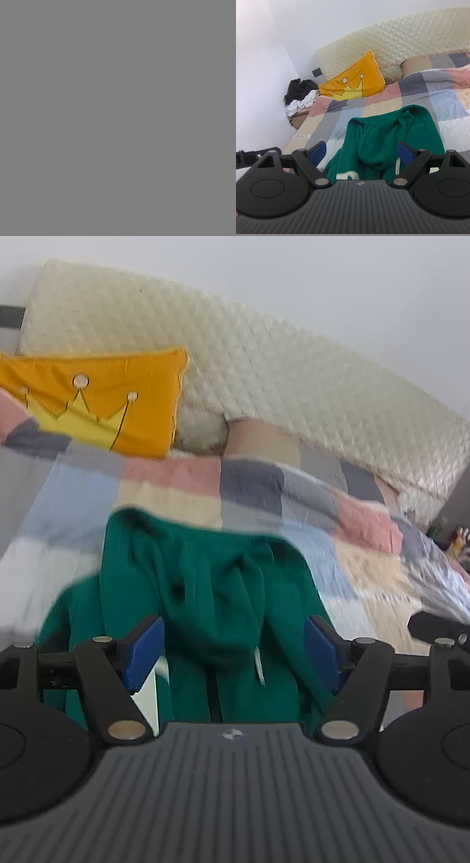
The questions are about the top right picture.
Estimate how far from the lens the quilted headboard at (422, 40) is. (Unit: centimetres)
82.0 cm.
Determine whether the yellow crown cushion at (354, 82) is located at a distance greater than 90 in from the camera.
No.
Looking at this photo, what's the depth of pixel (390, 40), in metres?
0.933 m.
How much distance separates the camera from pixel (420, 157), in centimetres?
7.6 cm.
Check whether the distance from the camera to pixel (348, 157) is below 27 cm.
No.
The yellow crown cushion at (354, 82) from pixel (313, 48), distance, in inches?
28.3 in.
